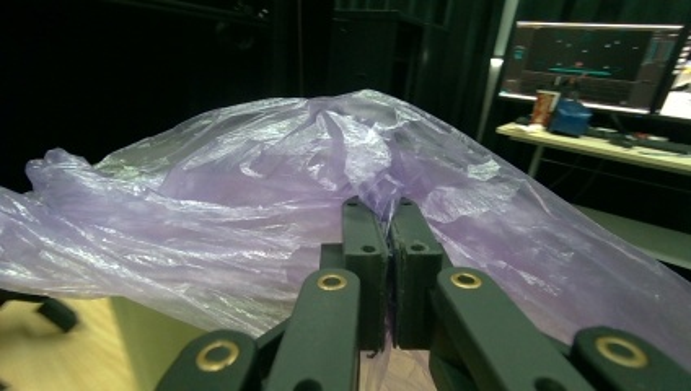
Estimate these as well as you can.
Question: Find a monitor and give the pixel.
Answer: 597,67

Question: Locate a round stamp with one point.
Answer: not in view

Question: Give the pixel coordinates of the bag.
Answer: 269,186

